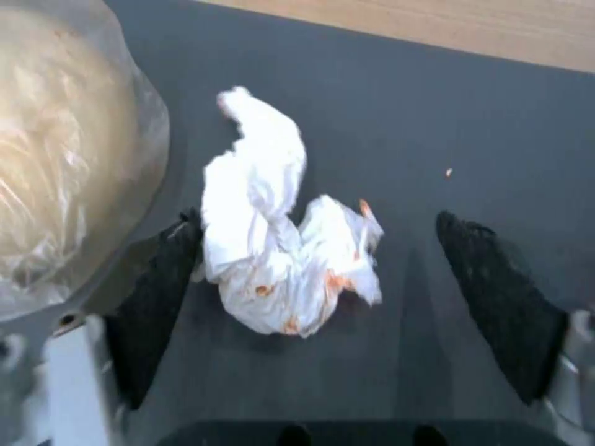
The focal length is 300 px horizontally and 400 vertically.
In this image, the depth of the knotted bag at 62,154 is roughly 85 mm.
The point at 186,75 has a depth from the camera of 153 mm.
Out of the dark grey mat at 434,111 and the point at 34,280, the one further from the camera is the dark grey mat at 434,111.
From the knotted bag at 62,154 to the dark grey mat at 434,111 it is 170 mm.
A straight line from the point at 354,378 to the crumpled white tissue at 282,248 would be 41 mm long.
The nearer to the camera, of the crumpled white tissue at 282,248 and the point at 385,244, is the crumpled white tissue at 282,248.
